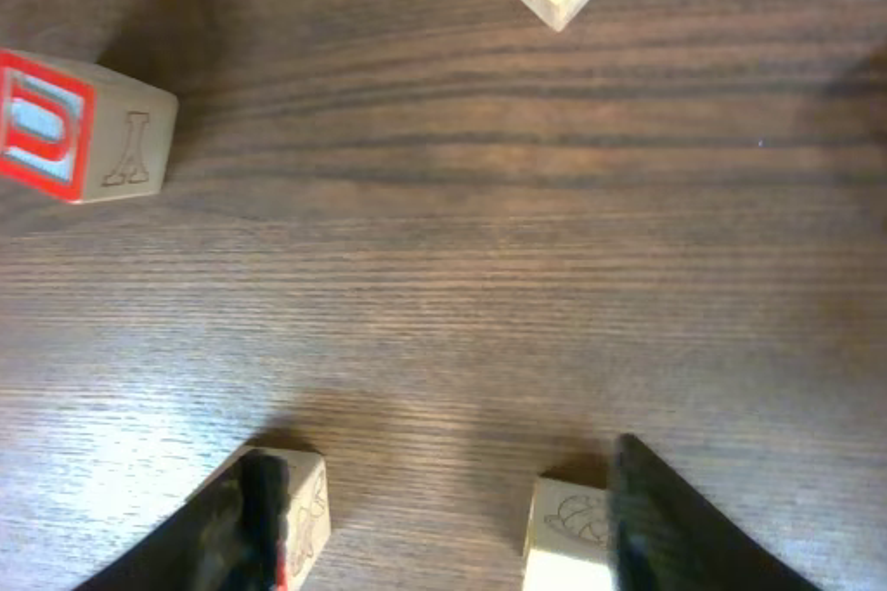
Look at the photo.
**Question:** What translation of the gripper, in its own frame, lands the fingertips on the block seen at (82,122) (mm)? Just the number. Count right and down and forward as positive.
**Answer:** -81, -48, 65

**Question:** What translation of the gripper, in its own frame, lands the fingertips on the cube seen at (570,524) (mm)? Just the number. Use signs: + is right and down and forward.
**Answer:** 38, 48, 32

